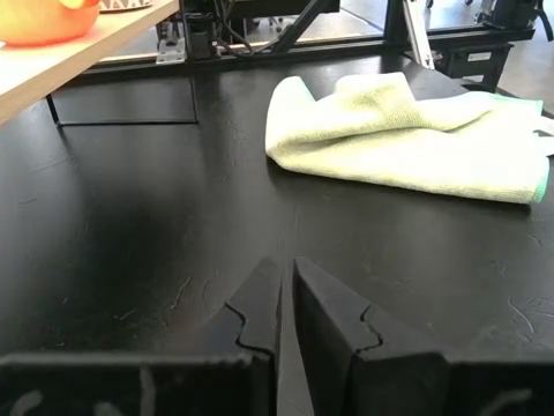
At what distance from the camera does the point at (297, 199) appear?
Around 34.4 cm.
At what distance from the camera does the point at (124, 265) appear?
Around 27.9 cm.
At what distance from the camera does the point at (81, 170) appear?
Around 39.5 cm.
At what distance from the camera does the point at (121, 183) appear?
Around 37.4 cm.
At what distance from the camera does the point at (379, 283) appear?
Around 26.3 cm.
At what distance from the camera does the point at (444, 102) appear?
Around 44.4 cm.
